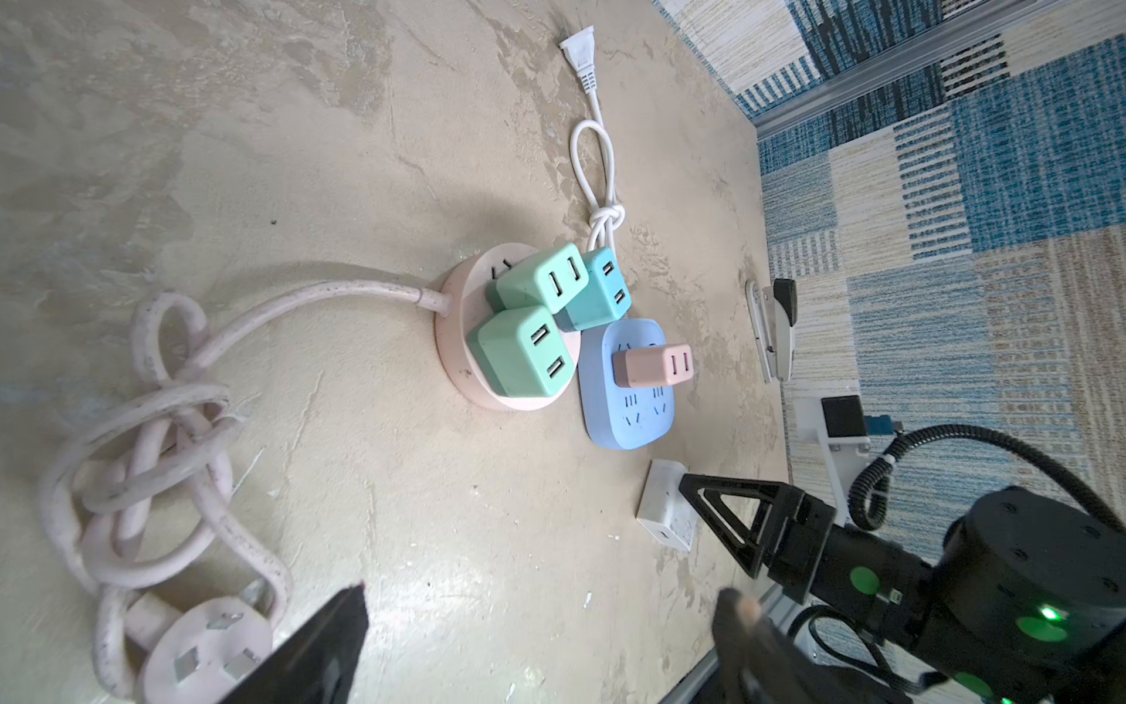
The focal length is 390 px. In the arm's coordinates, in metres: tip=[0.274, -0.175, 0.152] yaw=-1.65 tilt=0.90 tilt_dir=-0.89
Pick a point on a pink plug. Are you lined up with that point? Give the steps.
Pink plug: pixel (647, 368)
Spot straight below the gripper: (345, 474)
Error right in the image ≈ 0.182 m
Error up in the image ≈ 0.053 m
Image right, in the arm's axes = (cos(yaw), sin(yaw)) = (cos(-1.65), sin(-1.65)) = (-0.079, -0.997)
Image up, in the arm's axes = (-sin(yaw), cos(yaw)) = (0.997, -0.079)
Move = error right × image right + error up × image up = 0.182 × (-0.079, -0.997) + 0.053 × (0.997, -0.079) = (0.038, -0.186) m
New position = tip + move = (0.274, -0.175) + (0.038, -0.186) = (0.312, -0.361) m
Distance to move = √(0.038² + (-0.186)²) = 0.190 m
Lined up (within 0.02 m)? 0.190 ≥ 0.02, so no
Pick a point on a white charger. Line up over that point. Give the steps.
White charger: pixel (666, 514)
Spot straight below the gripper: (345, 474)
Error right in the image ≈ 0.253 m
Error up in the image ≈ -0.063 m
Image right, in the arm's axes = (cos(yaw), sin(yaw)) = (cos(-1.65), sin(-1.65)) = (-0.079, -0.997)
Image up, in the arm's axes = (-sin(yaw), cos(yaw)) = (0.997, -0.079)
Move = error right × image right + error up × image up = 0.253 × (-0.079, -0.997) + (-0.063) × (0.997, -0.079) = (-0.083, -0.247) m
New position = tip + move = (0.274, -0.175) + (-0.083, -0.247) = (0.191, -0.422) m
Distance to move = √((-0.083)² + (-0.247)²) = 0.261 m
Already lined up (within 0.02 m)? 0.261 ≥ 0.02, so no
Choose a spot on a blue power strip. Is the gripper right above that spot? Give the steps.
Blue power strip: pixel (627, 416)
Spot straight below the gripper: (345, 474)
Error right in the image ≈ 0.201 m
Error up in the image ≈ 0.018 m
Image right, in the arm's axes = (cos(yaw), sin(yaw)) = (cos(-1.65), sin(-1.65)) = (-0.079, -0.997)
Image up, in the arm's axes = (-sin(yaw), cos(yaw)) = (0.997, -0.079)
Move = error right × image right + error up × image up = 0.201 × (-0.079, -0.997) + 0.018 × (0.997, -0.079) = (0.002, -0.202) m
New position = tip + move = (0.274, -0.175) + (0.002, -0.202) = (0.276, -0.377) m
Distance to move = √(0.002² + (-0.202)²) = 0.202 m
Lined up (within 0.02 m)? 0.202 ≥ 0.02, so no
